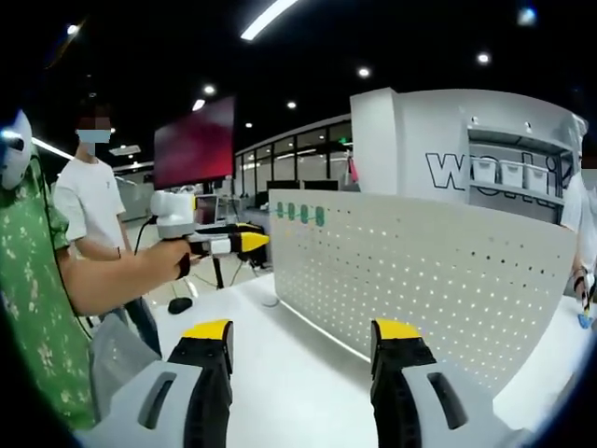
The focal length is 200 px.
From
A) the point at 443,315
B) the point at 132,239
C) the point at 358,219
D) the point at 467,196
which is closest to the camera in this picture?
the point at 443,315

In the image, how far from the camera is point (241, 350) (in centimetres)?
41.5

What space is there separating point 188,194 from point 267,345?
400mm

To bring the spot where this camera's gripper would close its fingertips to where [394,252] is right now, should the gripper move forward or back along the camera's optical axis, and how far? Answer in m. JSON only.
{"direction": "forward", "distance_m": 0.173}

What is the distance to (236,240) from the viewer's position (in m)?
0.309

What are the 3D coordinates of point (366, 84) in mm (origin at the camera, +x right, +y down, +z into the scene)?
(1038, -2374, 2419)

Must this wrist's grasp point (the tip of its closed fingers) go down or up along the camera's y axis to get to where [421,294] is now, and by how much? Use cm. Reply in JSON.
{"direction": "down", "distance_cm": 4.8}

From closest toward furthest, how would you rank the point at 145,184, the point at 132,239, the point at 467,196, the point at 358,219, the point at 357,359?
the point at 358,219 < the point at 357,359 < the point at 467,196 < the point at 132,239 < the point at 145,184

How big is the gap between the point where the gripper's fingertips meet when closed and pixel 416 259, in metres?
0.220

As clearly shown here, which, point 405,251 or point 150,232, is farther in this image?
point 150,232

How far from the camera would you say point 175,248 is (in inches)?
10.15

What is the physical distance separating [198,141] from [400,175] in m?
2.447

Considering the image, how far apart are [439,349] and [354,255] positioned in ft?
0.833

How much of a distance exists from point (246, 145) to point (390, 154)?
459.6 centimetres

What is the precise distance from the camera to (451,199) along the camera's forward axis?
1.979 meters

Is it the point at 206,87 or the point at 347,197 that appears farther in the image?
the point at 206,87

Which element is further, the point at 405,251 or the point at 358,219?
the point at 358,219

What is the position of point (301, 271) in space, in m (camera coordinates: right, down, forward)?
(-0.001, 0.106, 0.513)

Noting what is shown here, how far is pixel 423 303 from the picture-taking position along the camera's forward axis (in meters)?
0.265

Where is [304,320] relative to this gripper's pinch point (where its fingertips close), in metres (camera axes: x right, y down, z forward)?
(-0.004, 0.209, 0.412)

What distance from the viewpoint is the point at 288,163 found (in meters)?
4.801

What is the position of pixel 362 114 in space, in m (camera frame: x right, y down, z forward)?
(0.881, -1.704, 2.422)

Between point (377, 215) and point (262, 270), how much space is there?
2.523 metres

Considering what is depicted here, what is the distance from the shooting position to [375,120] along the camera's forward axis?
2299 mm

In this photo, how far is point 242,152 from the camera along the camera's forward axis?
5.985 meters

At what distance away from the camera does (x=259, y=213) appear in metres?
2.863

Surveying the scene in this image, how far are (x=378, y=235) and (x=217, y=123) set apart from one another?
0.722 m
